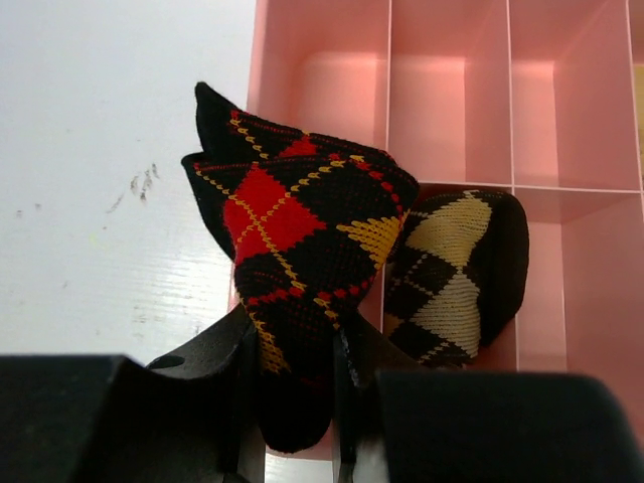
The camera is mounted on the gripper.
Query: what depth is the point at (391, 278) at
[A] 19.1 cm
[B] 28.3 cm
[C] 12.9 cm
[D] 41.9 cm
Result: A
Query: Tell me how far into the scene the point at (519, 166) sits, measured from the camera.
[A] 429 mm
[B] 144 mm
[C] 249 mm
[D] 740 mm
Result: C
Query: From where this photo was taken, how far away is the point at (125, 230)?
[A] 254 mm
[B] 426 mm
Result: A
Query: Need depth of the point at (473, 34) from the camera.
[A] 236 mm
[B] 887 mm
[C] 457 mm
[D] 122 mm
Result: A
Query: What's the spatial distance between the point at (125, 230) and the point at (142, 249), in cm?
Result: 1.7 cm
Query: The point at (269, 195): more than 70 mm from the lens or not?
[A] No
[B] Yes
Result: B
